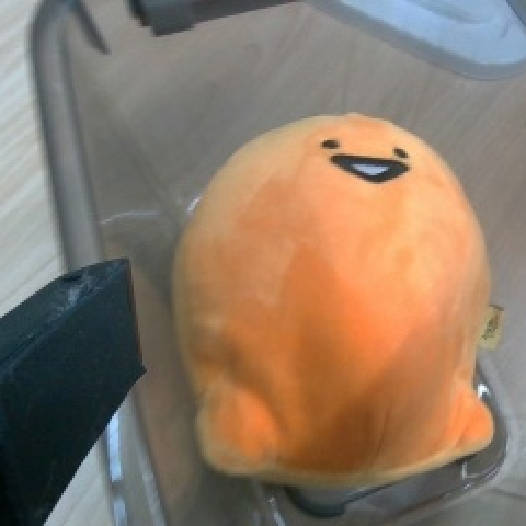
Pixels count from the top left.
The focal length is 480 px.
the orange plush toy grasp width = 11.5 cm
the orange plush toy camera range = 14.4 cm
